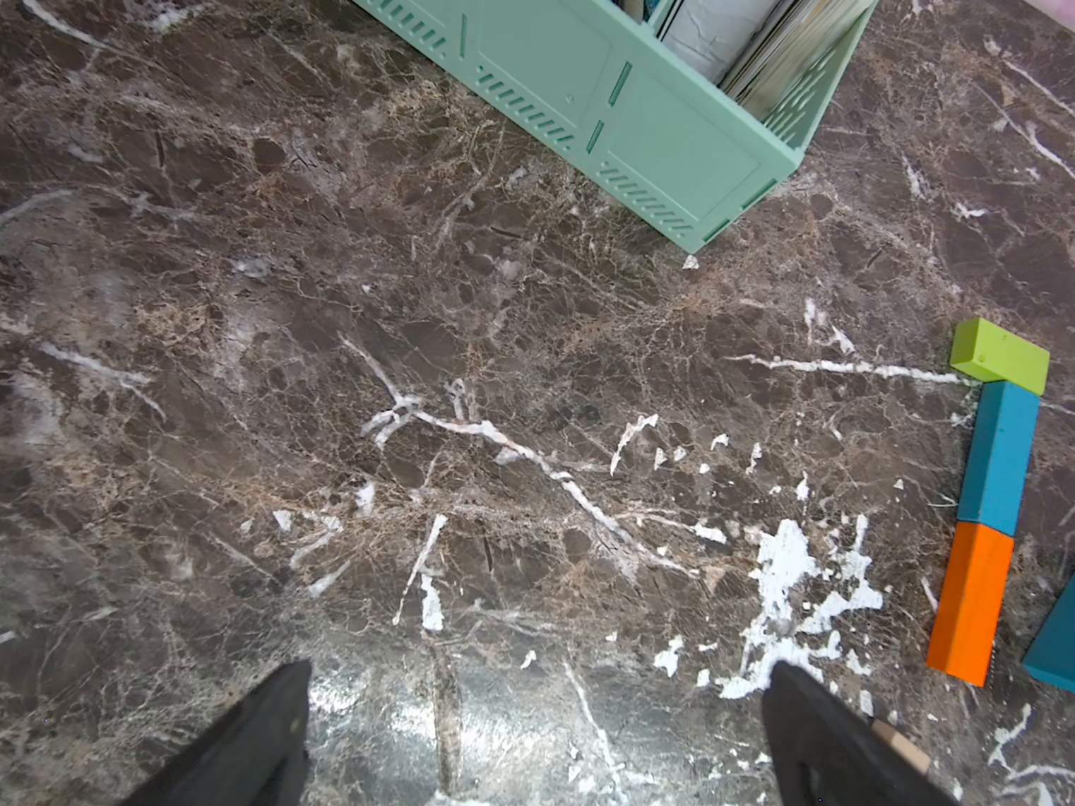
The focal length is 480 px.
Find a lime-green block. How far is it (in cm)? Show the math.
Pixel: (989, 354)
Edge pixels: (954, 339), (1047, 372)
Size in pixels = sqrt((1047 - 954)^2 + (372 - 339)^2) = 99 px
Physical size ≈ 6.4 cm
Distance = focal length * physical size / size in pixels = 480 * 6.4 / 99 = 31.0 cm
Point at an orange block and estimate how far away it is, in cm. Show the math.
Pixel: (980, 554)
Edge pixels: (954, 675), (986, 526)
Size in pixels = sqrt((986 - 954)^2 + (675 - 526)^2) = 152 px
Physical size ≈ 8.7 cm
Distance = focal length * physical size / size in pixels = 480 * 8.7 / 152 = 27.5 cm
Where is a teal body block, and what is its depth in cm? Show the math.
Pixel: (1008, 410)
Edge pixels: (985, 524), (1014, 384)
Size in pixels = sqrt((1014 - 985)^2 + (524 - 384)^2) = 143 px
Physical size ≈ 8.9 cm
Distance = focal length * physical size / size in pixels = 480 * 8.9 / 143 = 29.9 cm
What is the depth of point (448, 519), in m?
0.25
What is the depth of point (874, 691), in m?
0.29
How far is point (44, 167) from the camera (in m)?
0.23
